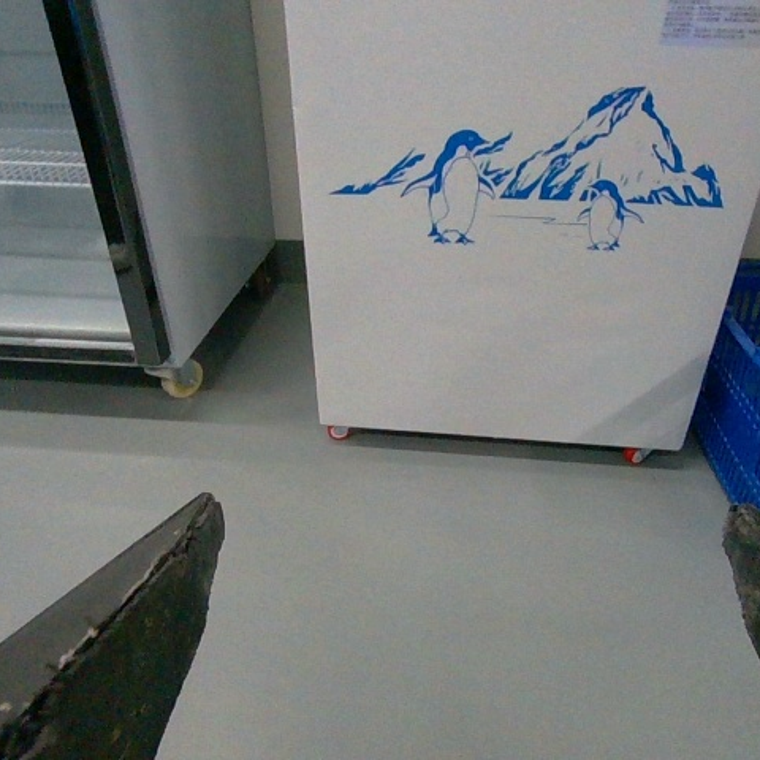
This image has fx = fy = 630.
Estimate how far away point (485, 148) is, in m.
0.656
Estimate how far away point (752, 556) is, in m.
0.092
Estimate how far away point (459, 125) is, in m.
0.648
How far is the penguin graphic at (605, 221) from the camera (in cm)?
69.6
